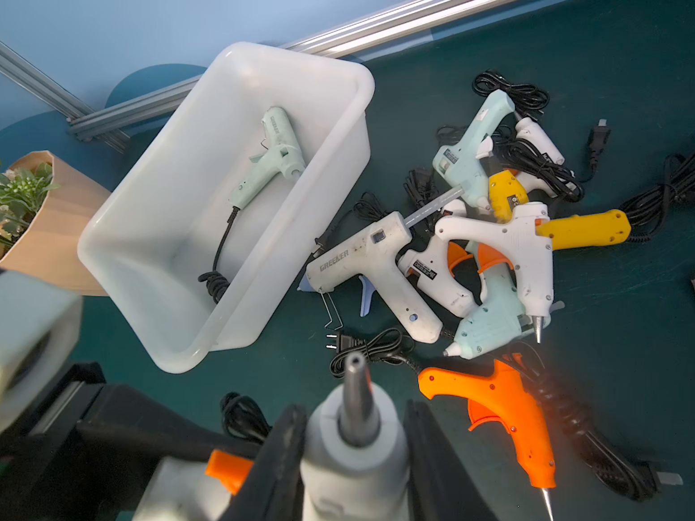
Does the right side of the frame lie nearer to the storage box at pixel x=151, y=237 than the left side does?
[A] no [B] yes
[A]
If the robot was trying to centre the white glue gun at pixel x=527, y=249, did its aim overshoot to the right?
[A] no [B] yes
[A]
